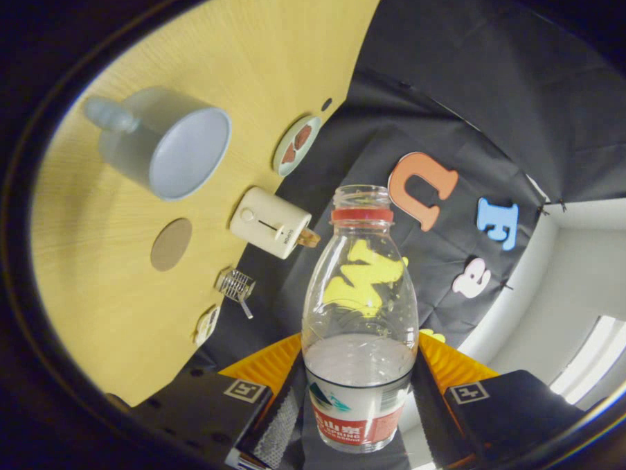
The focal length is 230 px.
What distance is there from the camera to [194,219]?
0.367m

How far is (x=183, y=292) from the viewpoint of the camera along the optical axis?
1.460ft

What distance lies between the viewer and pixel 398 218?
867 mm

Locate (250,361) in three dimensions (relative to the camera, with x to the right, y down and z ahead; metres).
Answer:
(-0.036, 0.073, 0.098)

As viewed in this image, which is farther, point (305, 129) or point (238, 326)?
point (238, 326)

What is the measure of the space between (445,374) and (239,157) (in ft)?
1.450

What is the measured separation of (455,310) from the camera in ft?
3.226

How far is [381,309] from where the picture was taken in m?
0.092

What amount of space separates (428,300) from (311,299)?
106.4 cm

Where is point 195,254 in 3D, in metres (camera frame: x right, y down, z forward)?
(-0.251, 0.042, 0.435)

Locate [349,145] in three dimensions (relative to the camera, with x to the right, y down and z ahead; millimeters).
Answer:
(123, -390, 791)

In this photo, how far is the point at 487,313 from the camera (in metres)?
1.027

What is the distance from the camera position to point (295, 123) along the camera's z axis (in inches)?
19.16

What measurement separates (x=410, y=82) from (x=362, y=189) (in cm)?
95.9

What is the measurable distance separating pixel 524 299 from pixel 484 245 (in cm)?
103.3

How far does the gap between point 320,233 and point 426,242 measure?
462 mm

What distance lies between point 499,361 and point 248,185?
2.515 m

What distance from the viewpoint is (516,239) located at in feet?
2.984

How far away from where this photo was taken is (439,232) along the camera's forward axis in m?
0.888

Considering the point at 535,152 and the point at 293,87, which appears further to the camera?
the point at 535,152

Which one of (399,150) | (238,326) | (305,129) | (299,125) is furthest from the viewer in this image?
(238,326)

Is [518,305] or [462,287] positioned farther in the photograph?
[518,305]

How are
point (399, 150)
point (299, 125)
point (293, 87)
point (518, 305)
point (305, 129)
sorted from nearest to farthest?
1. point (293, 87)
2. point (299, 125)
3. point (305, 129)
4. point (399, 150)
5. point (518, 305)
